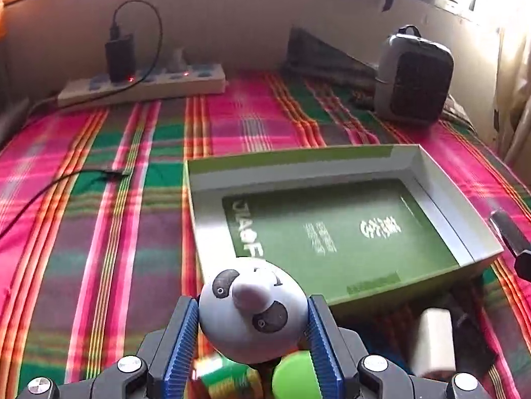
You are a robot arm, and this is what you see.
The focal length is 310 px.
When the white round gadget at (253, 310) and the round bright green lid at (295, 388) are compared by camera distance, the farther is the round bright green lid.
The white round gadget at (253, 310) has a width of 0.040 metres.
